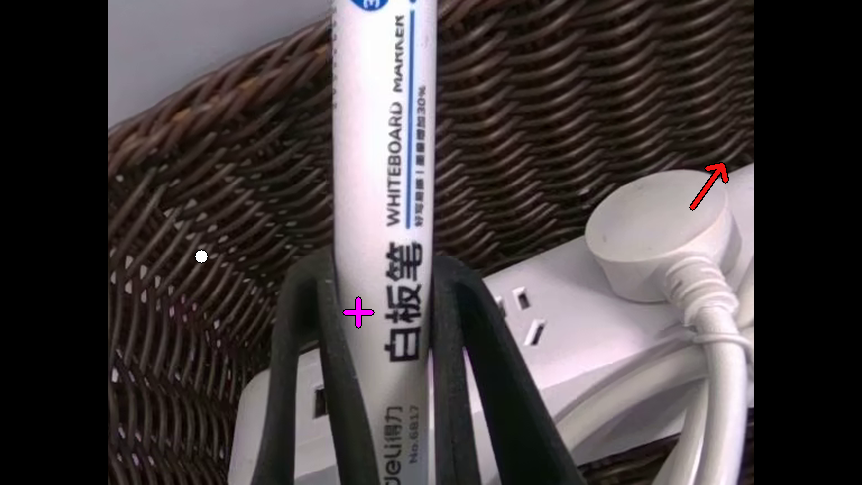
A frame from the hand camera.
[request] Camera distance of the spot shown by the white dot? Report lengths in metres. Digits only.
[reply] 0.214
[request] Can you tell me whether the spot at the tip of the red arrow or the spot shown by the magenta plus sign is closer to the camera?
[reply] spot shown by the magenta plus sign
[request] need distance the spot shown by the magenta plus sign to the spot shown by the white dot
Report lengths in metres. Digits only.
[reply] 0.118
